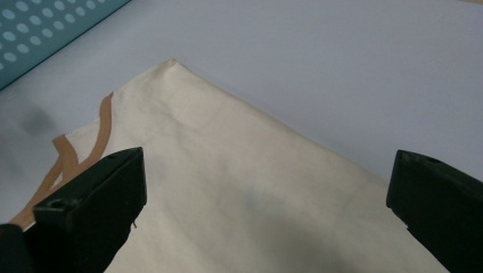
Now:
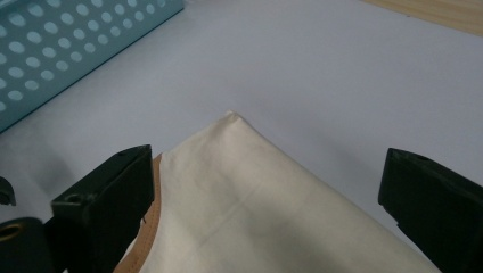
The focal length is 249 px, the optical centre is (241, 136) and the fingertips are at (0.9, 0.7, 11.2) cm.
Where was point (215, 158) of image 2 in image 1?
[156, 91]
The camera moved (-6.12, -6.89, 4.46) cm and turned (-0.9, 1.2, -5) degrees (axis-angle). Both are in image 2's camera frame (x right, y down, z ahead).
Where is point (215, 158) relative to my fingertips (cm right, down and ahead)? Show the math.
In image 1: (156, 91)
Lens distortion: small
Corrected for the turn = (156, 91) rotated by (0.9, -1.2, 5) degrees = (154, 79)
Shift in y = 79 - 158 = -79 px
Pixels from centre = 79 - 136 = -57 px
Depth = (focal length * move down - pixels from centre * move ahead) / shift = (249 * (-6.89) - (-57) * 4.46) / (-79) = (-1715.61 - (-254.22)) / (-79) = -1461.39 / (-79) = 18.5 cm
Right of the camera = (x - centre x) * depth / focal length = (215 - 241) * 18.5 / 249 = -1.9 cm
Down from the camera = (y - centre y) * depth / focal length = (158 - 136) * 18.5 / 249 = 1.6 cm
Offset = (right, down, depth) - fingertips = (-1.9, 1.6, 18.5) - (0.9, 0.7, 11.2) = (-2.8, 0.9, 7.3) cm
If I closed now, would that point be between the fingertips? no
